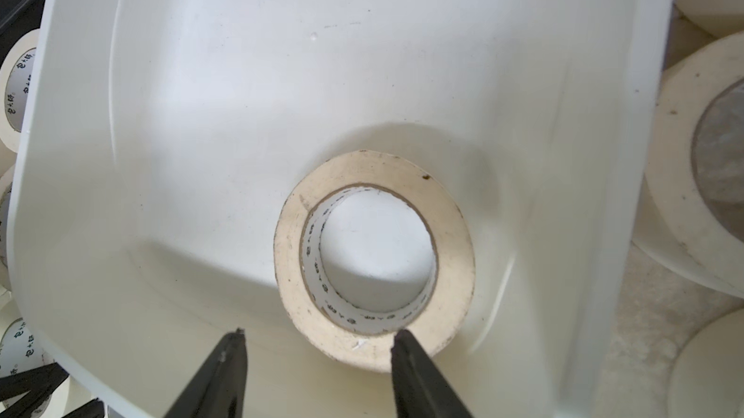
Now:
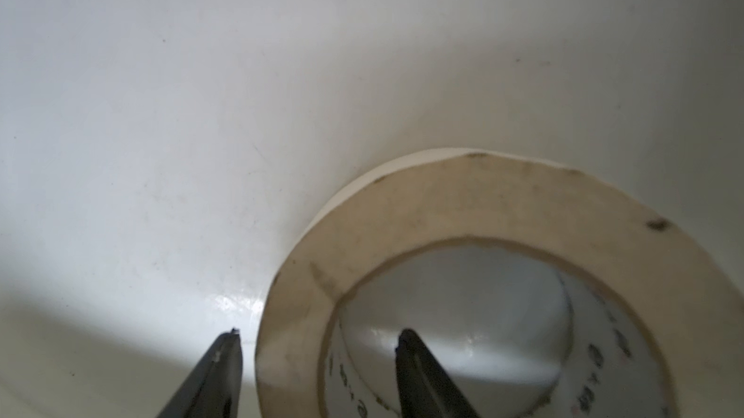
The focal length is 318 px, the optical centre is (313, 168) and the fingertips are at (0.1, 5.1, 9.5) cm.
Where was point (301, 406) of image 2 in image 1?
[292, 261]
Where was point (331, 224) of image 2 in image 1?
[308, 178]
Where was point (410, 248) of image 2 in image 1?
[338, 188]
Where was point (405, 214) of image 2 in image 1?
[336, 174]
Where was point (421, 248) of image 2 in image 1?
[342, 187]
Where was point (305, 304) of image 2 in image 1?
[296, 212]
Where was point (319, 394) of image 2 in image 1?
[299, 254]
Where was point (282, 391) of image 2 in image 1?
[284, 253]
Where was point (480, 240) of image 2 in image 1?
[364, 184]
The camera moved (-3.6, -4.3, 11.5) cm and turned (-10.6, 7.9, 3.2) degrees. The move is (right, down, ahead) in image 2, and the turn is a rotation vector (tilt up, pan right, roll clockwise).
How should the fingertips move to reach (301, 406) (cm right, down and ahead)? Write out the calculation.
In image 1: (292, 261)
Lens distortion: small
With the camera's turn undone = (292, 261) rotated by (10.6, -7.9, -3.2) degrees = (252, 203)
Parallax in y = 203 - 406 = -203 px
Pixels from centre = 203 - 168 = 35 px
Depth = (focal length * move down - pixels from centre * move ahead) / parallax = (318 * (-4.3) - 35 * 11.5) / (-203) = (-1367.4 - 402.5) / (-203) = -1769.9 / (-203) = 8.7 cm
Right of the camera ~ -0.3 cm
Down from the camera ~ 6.1 cm
Offset = (right, down, depth) - fingertips = (-0.3, 6.1, 8.7) - (0.1, 5.1, 9.5) = (-0.4, 1.0, -0.8) cm
Between the fingers? yes
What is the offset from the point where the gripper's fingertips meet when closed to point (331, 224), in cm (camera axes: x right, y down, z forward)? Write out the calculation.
In image 1: (308, 178)
Lens distortion: small
With the camera's turn undone = (308, 178) rotated by (10.6, -7.9, -3.2) degrees = (262, 120)
Parallax in y = 120 - 224 = -104 px
Pixels from centre = 120 - 168 = -48 px
Depth = (focal length * move down - pixels from centre * move ahead) / parallax = (318 * (-4.3) - (-48) * 11.5) / (-104) = (-1367.4 - (-552)) / (-104) = -815.4 / (-104) = 7.8 cm
Right of the camera = (x - centre x) * depth / focal length = (331 - 313) * 7.8 / 318 = 0.4 cm
Down from the camera = (y - centre y) * depth / focal length = (224 - 168) * 7.8 / 318 = 1.4 cm
Offset = (right, down, depth) - fingertips = (0.4, 1.4, 7.8) - (0.1, 5.1, 9.5) = (0.3, -3.7, -1.7) cm
Between the fingers? no
